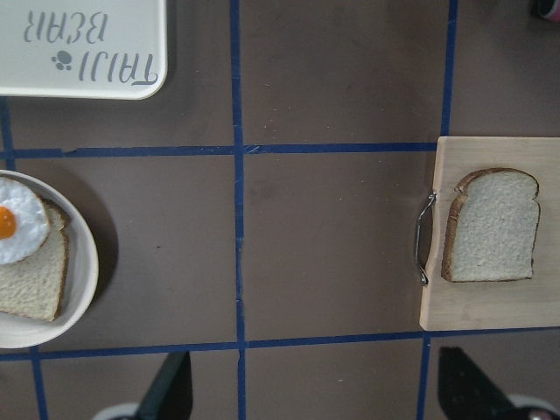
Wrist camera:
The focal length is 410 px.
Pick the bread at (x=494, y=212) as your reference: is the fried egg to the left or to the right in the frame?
Left.

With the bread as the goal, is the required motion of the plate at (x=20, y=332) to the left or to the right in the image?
Right.

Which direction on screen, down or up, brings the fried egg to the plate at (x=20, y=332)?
Down.

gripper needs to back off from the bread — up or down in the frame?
Down.

